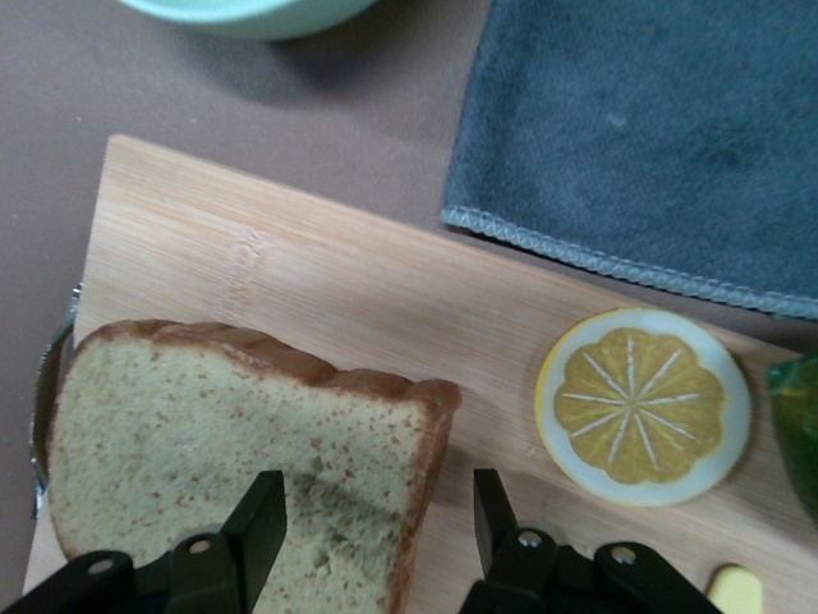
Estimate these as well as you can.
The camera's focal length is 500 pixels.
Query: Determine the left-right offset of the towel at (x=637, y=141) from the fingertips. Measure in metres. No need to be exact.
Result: Right by 0.08 metres.
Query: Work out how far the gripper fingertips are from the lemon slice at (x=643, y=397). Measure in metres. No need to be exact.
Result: 0.09 metres.
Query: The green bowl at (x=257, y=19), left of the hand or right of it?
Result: Left.
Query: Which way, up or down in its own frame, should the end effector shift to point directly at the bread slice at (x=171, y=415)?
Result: Up.
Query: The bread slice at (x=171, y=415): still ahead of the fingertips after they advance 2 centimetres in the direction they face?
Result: No.
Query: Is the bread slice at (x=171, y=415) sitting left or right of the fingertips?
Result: Left.
